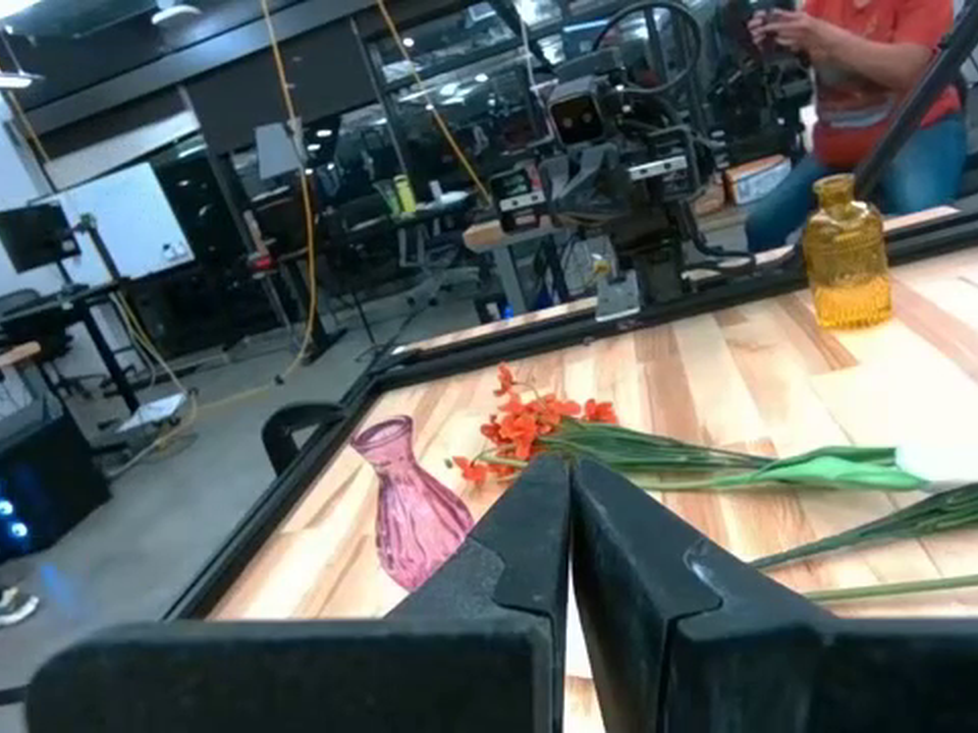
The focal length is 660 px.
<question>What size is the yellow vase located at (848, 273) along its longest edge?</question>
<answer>13.1 cm.</answer>
